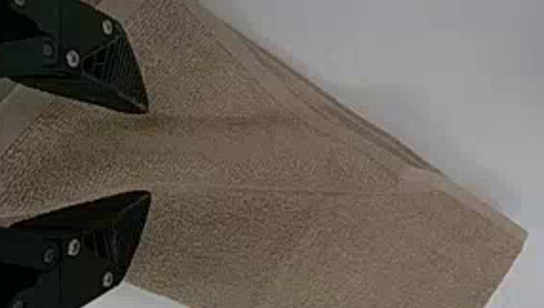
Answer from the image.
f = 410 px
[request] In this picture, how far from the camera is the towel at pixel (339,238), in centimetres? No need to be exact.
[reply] Roughly 30 cm from the viewpoint.
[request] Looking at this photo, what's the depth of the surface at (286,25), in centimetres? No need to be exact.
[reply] Somewhere near 28 cm.
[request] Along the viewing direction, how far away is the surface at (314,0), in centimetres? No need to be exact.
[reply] Around 28 cm.
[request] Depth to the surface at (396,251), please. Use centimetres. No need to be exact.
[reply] I'd estimate 32 cm.
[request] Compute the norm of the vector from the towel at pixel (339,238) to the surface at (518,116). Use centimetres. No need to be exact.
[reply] Around 19 cm.
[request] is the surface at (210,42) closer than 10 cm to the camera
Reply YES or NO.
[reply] NO
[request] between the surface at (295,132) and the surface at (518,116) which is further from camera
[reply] The surface at (518,116), it's more distant.
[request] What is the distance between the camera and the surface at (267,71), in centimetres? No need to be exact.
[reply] Depth: 28 cm.
